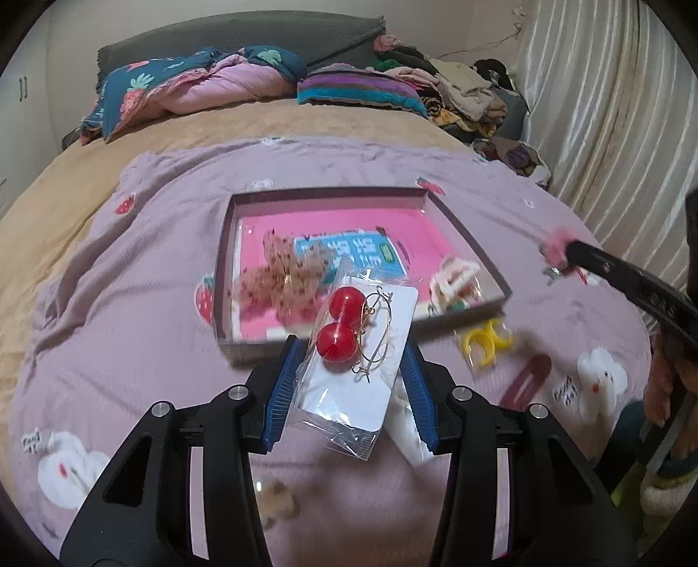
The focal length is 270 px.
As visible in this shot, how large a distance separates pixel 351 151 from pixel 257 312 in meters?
0.448

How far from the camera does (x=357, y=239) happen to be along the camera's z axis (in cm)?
34.0

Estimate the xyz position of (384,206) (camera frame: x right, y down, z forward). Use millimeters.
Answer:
(57, -110, 405)

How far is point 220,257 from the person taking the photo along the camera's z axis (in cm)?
24.9

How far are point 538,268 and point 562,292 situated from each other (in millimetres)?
58

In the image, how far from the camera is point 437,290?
0.922 feet

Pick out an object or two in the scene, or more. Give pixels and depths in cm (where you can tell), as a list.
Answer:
- yellow hoop earring packet [486, 344]
- dark tray [471, 237]: 32.8 cm
- brown speckled scrunchie [279, 279]: 24.7 cm

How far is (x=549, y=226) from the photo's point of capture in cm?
45.4

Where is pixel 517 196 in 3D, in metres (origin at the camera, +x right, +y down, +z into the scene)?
(0.413, -0.200, 0.540)

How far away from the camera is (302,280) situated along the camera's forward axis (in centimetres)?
25.1

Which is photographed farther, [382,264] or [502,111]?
[502,111]

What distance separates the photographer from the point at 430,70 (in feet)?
4.445

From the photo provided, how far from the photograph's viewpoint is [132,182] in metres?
0.372

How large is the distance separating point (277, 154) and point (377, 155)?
22.1 cm

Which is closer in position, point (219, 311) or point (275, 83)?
point (219, 311)

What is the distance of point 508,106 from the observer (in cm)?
136.8

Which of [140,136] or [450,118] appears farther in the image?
[450,118]

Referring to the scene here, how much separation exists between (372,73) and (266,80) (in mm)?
484
